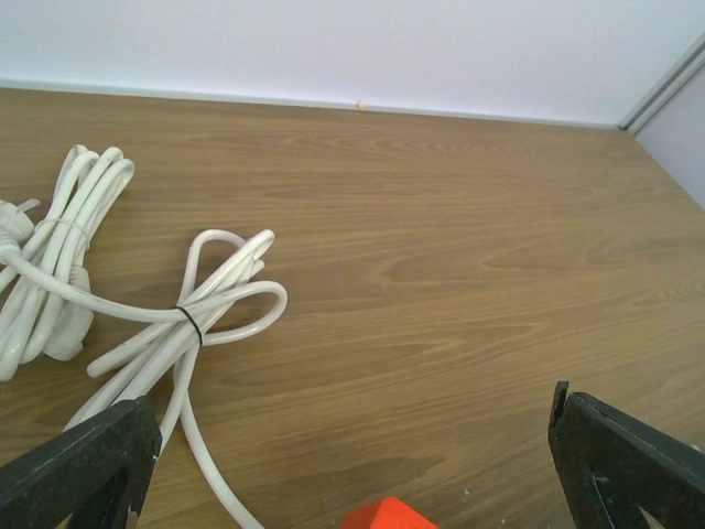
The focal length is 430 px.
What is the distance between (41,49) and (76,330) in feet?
0.94

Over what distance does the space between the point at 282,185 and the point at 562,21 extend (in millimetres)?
424

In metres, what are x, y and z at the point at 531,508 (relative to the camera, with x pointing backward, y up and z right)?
(-0.285, -0.159, 0.120)

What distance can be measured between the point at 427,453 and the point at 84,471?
25.1 centimetres

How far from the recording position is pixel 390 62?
50.0 centimetres

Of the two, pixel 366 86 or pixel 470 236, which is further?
pixel 366 86

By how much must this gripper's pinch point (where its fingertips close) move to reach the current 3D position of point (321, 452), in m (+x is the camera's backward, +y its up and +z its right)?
(-0.170, -0.079, -0.019)

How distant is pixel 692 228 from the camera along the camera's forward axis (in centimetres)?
58.5

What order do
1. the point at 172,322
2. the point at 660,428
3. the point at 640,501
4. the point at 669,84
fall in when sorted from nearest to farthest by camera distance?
1. the point at 640,501
2. the point at 172,322
3. the point at 660,428
4. the point at 669,84

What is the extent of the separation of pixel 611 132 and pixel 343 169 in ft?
1.70

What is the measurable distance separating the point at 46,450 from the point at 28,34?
0.43m

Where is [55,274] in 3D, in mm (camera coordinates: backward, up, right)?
(-243, -3, -168)

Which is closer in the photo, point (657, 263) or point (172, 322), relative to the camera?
point (172, 322)

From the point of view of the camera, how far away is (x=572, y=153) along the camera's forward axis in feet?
1.98

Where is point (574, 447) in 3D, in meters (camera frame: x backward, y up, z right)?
(-0.086, -0.036, 0.045)

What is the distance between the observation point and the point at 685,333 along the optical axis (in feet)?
1.47

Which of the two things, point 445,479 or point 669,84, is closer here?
point 445,479

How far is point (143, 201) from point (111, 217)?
1.09 inches

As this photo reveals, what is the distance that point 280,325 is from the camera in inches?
12.09

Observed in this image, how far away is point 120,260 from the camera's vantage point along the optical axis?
0.30m

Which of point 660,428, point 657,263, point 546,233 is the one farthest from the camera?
point 657,263

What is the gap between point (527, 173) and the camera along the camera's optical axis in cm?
53.5

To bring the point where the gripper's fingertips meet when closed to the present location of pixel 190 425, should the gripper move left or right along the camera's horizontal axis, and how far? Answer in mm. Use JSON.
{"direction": "left", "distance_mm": 91}

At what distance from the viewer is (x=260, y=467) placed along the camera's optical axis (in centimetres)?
25.0

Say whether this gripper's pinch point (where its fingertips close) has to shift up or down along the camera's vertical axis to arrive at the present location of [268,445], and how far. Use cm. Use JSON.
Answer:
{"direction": "down", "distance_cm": 7.2}

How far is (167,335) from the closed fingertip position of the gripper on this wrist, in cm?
18.2

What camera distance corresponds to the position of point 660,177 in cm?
65.0
